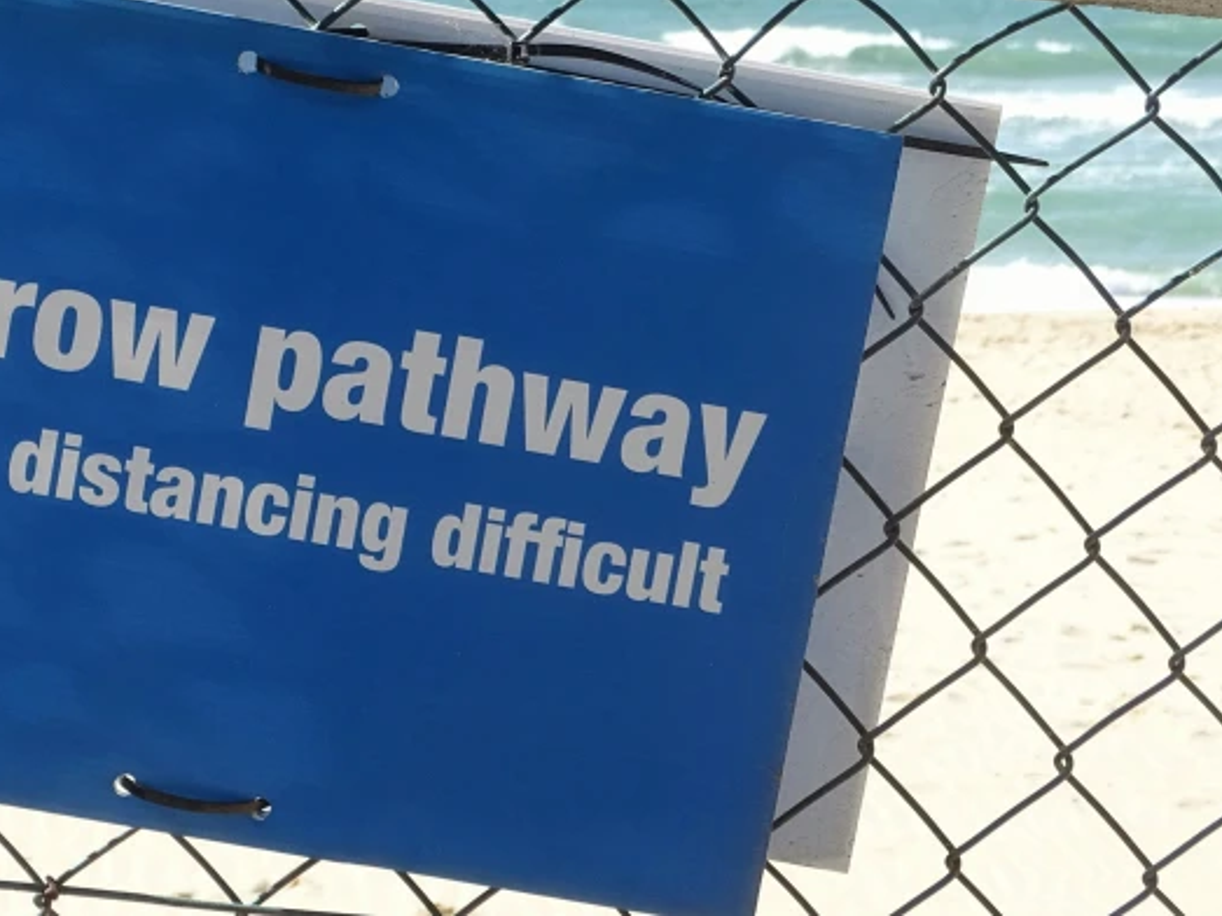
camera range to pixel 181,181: 968 millimetres
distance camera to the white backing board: 1022 millimetres
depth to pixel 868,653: 1041 millimetres
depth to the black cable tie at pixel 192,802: 1006 millimetres
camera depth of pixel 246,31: 961 millimetres
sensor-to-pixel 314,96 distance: 964 millimetres
